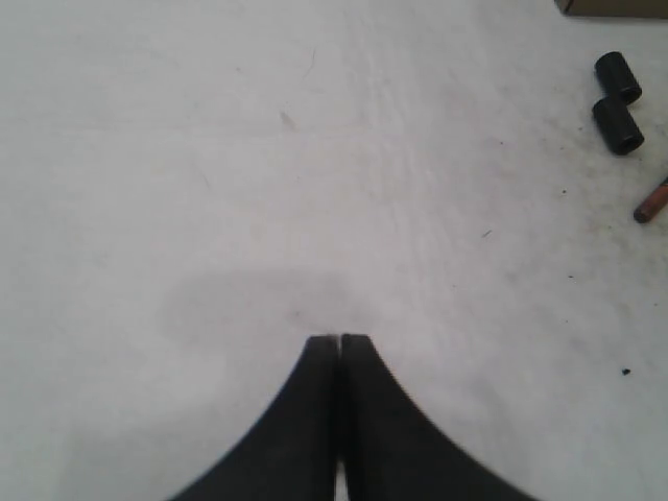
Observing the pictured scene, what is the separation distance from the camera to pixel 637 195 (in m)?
0.31

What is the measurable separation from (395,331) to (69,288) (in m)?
0.14

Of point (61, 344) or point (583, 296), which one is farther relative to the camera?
point (583, 296)

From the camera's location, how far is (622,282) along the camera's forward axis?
272 mm

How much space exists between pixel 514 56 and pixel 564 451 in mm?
251

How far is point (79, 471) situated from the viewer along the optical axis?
18.6cm

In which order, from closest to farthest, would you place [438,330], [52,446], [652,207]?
[52,446] < [438,330] < [652,207]

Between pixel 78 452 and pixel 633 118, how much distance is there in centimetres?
33.9

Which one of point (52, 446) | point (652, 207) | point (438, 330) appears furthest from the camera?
point (652, 207)

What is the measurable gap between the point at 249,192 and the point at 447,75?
157mm

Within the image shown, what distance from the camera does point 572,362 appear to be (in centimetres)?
24.3

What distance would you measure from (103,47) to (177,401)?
202mm

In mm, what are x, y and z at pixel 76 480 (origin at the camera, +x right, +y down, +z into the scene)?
(-91, 89, 184)

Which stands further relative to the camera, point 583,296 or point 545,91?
point 545,91

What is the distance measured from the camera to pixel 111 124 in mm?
266

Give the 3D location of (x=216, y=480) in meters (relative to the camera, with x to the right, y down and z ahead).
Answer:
(-0.015, 0.032, 0.065)

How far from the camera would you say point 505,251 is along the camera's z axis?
26.9 cm

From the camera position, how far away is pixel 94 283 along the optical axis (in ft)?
0.73

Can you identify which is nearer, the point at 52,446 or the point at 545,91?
the point at 52,446

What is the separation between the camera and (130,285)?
0.22 meters

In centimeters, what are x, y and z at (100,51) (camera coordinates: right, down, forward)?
(-13.0, -9.8, 28.9)

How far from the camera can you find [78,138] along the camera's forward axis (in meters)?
0.26

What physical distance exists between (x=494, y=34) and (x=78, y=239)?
29.5 centimetres
